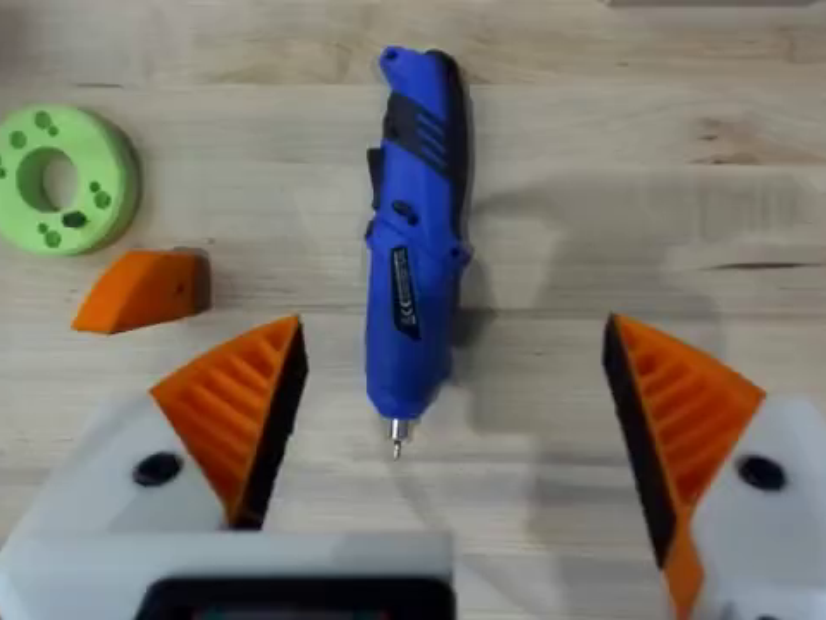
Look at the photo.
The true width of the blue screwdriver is 6 centimeters.
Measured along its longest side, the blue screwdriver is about 20 centimeters.
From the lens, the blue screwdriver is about 34 centimeters away.
